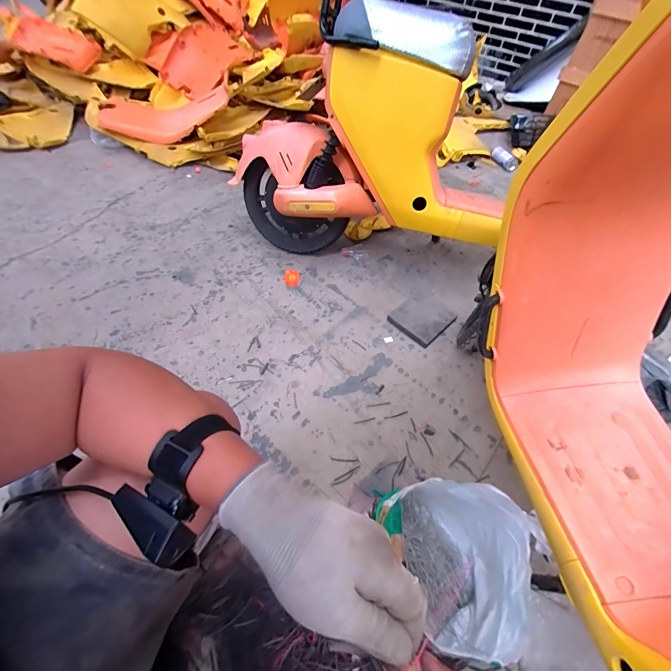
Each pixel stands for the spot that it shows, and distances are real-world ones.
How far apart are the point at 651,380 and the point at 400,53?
1.131m

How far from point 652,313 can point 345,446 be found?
67.4 cm

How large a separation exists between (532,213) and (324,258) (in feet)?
2.896

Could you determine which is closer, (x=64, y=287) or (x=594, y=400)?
(x=594, y=400)

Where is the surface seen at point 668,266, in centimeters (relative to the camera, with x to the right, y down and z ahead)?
(53.0, -11.0, 54.2)

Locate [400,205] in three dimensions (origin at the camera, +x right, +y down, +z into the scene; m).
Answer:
(0.199, -0.397, 1.044)

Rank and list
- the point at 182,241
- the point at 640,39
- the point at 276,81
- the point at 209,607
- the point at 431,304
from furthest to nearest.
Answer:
1. the point at 276,81
2. the point at 182,241
3. the point at 431,304
4. the point at 209,607
5. the point at 640,39

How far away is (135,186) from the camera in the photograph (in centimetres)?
157.1

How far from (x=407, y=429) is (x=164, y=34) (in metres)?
2.492

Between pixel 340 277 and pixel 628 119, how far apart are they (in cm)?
94.9

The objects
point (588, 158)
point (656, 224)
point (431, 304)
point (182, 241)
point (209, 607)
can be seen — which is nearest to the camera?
point (588, 158)

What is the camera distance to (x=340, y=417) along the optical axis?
903 mm

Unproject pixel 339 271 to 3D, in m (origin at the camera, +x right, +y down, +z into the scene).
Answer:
(0.014, -0.239, 1.274)

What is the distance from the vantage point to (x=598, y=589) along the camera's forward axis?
1.616 feet

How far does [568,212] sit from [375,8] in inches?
28.17

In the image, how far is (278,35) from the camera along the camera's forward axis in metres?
2.014

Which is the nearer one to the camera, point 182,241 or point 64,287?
point 64,287

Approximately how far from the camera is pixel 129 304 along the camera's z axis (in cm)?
110.4

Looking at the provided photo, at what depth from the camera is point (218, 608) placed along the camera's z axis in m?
0.643

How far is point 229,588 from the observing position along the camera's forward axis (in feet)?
2.175

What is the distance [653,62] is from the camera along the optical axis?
30.3 centimetres

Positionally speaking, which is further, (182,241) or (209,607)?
(182,241)

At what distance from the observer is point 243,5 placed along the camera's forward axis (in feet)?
6.716
